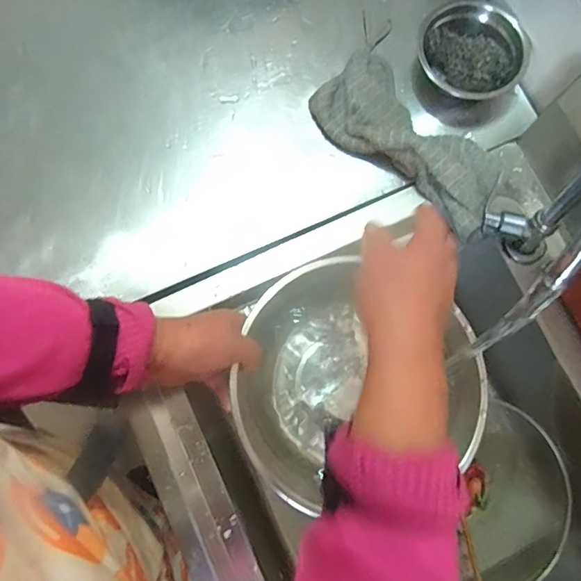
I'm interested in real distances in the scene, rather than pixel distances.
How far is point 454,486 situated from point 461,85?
48.0 centimetres

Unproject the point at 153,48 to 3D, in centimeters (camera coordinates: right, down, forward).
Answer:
(-16.7, -29.5, 59.0)

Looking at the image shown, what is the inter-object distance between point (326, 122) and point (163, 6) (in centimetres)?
25.9

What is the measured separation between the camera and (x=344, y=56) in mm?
596

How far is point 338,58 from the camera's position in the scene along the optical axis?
0.595m

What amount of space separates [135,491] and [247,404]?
33.4 cm

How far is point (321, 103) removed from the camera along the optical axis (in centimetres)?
56.9

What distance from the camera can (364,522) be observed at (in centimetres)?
26.3

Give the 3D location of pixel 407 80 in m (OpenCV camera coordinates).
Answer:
(0.146, -0.262, 0.604)

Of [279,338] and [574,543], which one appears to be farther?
[574,543]

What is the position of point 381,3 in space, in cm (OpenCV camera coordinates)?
(11.7, -36.6, 61.6)

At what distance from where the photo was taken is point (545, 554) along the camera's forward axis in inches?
25.88

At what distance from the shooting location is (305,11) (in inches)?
24.23

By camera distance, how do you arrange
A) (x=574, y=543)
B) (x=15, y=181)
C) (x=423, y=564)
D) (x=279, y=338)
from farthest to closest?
(x=574, y=543), (x=15, y=181), (x=279, y=338), (x=423, y=564)

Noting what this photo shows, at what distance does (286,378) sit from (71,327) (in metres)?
0.240

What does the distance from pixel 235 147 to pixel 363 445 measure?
0.425m

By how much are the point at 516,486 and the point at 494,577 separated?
127 millimetres

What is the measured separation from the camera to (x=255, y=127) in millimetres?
594

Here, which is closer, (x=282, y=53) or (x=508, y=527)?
(x=282, y=53)

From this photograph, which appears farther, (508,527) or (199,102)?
(508,527)

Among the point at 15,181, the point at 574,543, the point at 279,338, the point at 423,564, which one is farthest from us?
the point at 574,543

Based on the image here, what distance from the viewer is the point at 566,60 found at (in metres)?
0.547

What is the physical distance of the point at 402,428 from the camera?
0.276m
